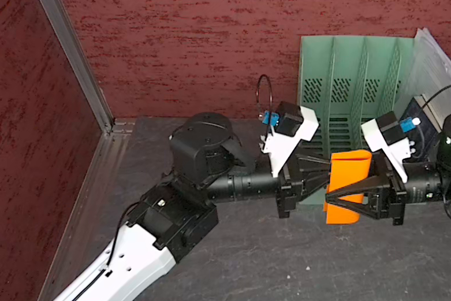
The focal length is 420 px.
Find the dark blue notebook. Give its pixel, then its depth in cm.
(413, 111), 104.1 cm
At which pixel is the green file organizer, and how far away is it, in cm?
(352, 80), 114.8 cm
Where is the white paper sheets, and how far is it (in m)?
(435, 78), 0.985 m
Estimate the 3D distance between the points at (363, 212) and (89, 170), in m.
0.897
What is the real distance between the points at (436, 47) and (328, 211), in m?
0.582
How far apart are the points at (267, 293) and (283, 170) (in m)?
0.468
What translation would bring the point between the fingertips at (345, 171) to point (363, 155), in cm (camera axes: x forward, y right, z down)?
-2.0, 2.1, -2.1
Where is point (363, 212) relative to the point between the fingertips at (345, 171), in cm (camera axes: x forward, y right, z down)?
0.3, 2.5, 5.8
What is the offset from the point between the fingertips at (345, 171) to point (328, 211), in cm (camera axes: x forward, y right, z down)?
2.3, -2.2, 5.8
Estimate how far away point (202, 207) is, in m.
0.520
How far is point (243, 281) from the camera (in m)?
0.927
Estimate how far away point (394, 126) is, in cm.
51.5
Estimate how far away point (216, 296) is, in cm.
90.4
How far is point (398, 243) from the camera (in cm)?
98.6
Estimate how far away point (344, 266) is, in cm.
95.0
